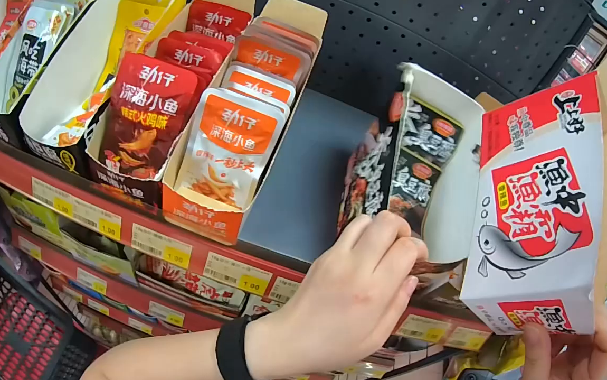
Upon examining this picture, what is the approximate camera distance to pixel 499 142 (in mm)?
227

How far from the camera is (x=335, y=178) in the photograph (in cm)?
36.1

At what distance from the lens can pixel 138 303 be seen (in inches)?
17.63

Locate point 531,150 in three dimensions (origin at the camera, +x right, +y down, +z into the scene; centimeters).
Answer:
(16.7, -3.0, 19.4)

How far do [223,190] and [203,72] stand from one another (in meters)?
0.11

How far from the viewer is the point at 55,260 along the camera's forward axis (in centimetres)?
42.9

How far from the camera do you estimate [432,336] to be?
1.042ft

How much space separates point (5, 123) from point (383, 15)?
0.45 metres

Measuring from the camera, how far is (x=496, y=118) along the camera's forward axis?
0.806 feet

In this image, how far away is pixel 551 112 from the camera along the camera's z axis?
195 millimetres

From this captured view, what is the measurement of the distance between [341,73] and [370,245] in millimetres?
311

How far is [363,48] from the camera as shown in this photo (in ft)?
1.33

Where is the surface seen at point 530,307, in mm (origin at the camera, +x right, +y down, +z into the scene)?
(128, 64, 141)

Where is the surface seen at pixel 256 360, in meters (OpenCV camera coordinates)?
(-0.031, 0.117, 0.200)

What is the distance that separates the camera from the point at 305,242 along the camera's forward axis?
0.30 metres

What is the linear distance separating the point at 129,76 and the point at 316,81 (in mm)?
295
